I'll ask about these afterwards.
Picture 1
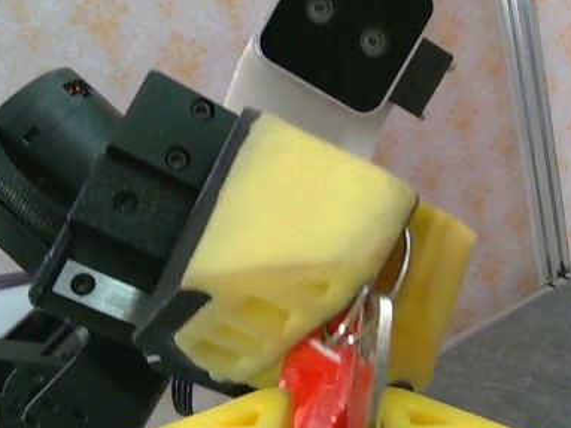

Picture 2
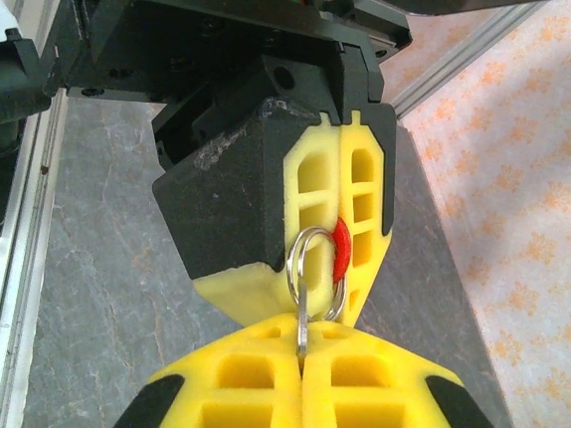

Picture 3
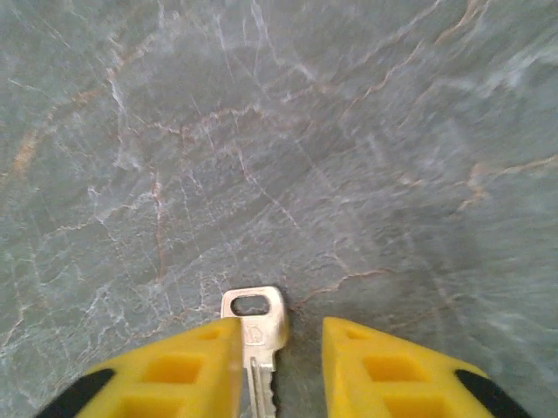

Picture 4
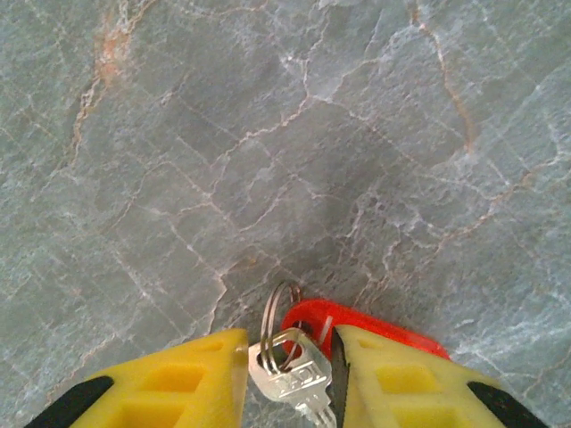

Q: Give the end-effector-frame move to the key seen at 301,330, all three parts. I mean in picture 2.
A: Left: 0.0 centimeters, then up: 1.4 centimeters, then back: 1.3 centimeters.
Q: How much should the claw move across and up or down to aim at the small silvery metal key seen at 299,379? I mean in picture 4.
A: Right: 0.4 centimeters, then down: 1.1 centimeters.
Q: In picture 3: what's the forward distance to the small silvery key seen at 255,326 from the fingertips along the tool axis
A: 1.1 centimeters.
